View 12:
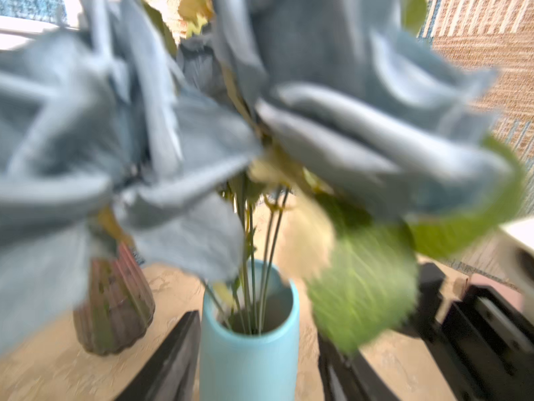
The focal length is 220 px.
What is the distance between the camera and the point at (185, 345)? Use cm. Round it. 8 cm.
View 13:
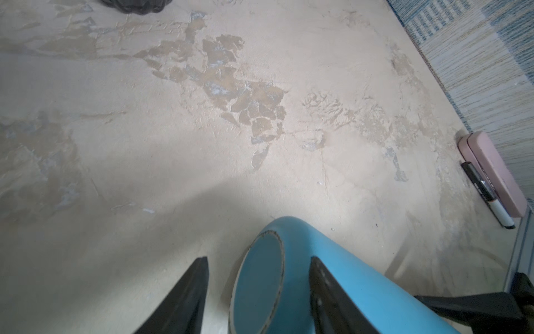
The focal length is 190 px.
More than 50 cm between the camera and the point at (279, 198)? No.
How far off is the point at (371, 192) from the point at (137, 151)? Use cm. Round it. 29 cm.
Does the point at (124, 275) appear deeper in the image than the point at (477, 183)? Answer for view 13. No.
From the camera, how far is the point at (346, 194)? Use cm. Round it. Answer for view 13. 25 cm.
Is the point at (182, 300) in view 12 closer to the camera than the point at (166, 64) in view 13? No.
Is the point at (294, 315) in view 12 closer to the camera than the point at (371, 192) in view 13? Yes.
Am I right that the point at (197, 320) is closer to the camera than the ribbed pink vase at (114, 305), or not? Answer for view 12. Yes.
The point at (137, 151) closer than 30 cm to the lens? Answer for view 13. Yes.
